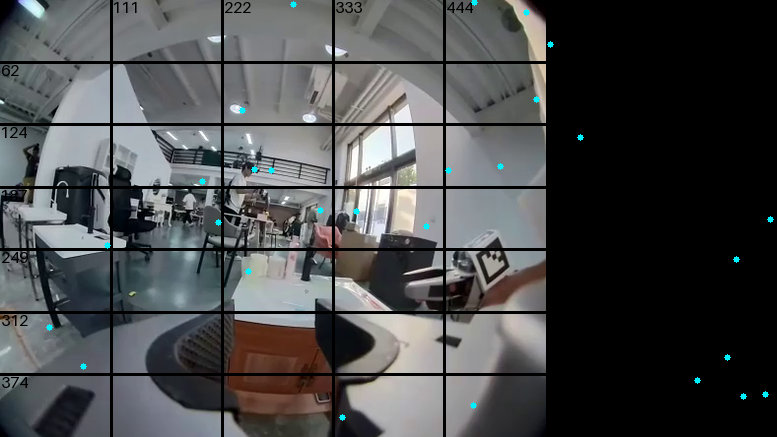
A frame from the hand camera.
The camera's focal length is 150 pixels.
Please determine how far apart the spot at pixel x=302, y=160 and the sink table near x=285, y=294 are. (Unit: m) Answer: 7.09 m.
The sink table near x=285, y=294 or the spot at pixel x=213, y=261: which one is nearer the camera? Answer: The sink table near x=285, y=294.
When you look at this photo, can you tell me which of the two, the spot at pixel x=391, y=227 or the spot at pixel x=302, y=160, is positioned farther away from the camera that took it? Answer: The spot at pixel x=302, y=160.
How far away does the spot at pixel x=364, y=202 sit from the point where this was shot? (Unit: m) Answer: 4.32 m.
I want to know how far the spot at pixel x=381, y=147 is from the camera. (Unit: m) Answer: 3.59 m.
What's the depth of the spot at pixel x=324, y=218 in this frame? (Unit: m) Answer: 6.52 m.
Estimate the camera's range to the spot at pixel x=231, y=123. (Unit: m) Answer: 6.47 m.
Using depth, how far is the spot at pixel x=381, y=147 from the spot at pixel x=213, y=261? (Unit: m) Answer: 5.17 m.
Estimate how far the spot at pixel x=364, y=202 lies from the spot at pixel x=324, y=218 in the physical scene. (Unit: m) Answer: 2.34 m.
